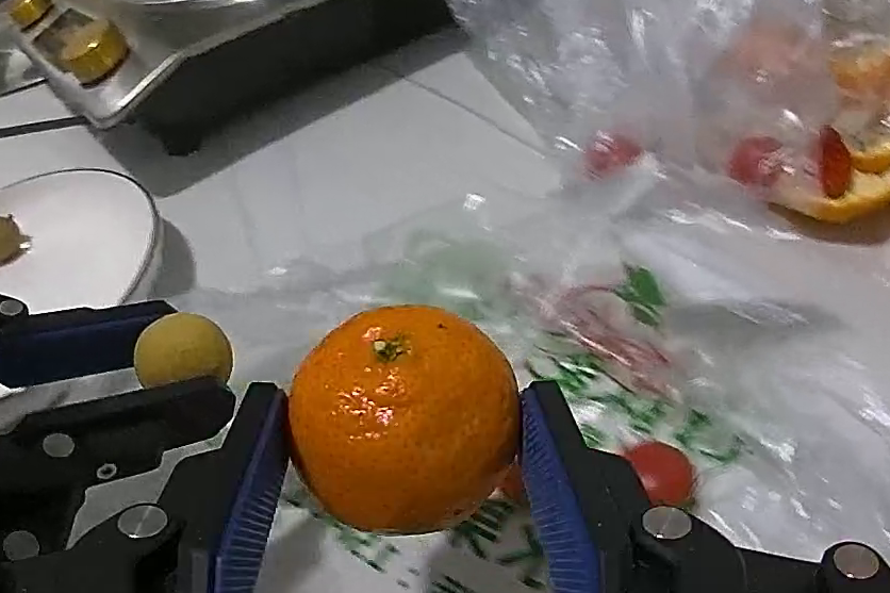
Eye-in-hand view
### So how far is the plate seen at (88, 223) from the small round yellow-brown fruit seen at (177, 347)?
8.0 inches

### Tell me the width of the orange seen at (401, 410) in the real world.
1.6 inches

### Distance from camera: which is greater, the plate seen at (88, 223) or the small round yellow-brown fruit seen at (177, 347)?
the plate

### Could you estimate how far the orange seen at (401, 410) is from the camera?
4.2 inches

